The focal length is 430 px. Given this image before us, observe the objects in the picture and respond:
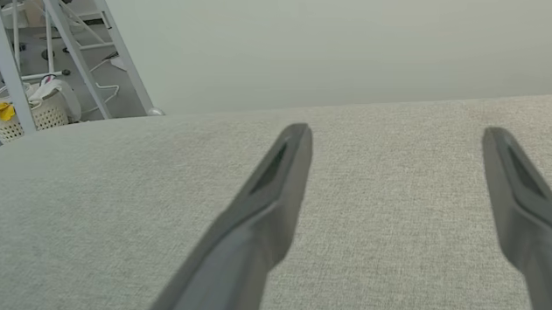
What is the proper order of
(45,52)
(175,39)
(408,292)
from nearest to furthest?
(408,292), (175,39), (45,52)

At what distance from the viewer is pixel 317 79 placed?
68.4 centimetres

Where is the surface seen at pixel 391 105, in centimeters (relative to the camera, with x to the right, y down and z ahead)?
(11.6, -5.0, 42.6)

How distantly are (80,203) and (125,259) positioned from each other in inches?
4.32

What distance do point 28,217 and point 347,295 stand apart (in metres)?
0.298

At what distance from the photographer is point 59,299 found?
321 millimetres

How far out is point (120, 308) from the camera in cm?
29.8

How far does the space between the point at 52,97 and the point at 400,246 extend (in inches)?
54.08

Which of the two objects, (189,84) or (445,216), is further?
(189,84)

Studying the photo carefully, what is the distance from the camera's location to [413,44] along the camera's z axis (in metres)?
0.581

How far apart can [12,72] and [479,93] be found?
1119 mm

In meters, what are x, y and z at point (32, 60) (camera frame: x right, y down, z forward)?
(-1.135, -0.460, 2.293)

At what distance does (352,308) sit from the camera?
240 millimetres

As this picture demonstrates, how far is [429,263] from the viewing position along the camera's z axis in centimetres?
24.6

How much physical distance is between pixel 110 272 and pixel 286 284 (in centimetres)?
12.8

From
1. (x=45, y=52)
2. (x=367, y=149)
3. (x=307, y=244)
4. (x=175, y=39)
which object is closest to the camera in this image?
(x=307, y=244)

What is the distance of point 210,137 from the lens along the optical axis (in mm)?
461

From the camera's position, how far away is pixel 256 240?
0.272 feet

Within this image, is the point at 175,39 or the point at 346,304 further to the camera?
the point at 175,39

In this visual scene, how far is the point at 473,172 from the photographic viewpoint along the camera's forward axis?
0.975ft

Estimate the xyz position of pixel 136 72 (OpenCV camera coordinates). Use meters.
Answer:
(-0.247, -0.152, 0.839)

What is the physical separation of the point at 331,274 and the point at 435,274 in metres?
0.060

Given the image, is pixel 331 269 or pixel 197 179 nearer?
pixel 331 269
